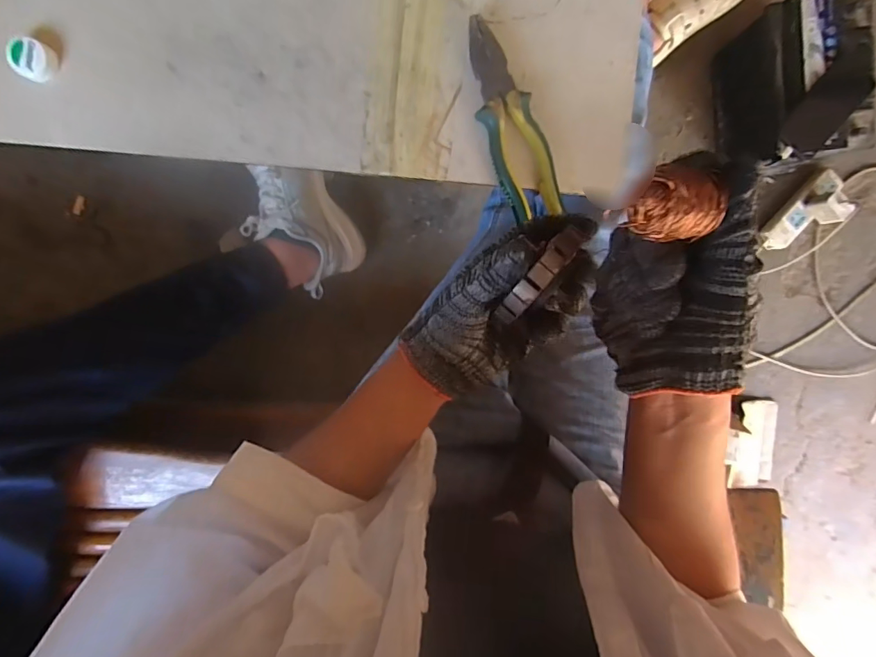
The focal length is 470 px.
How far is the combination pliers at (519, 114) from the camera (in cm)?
42.7
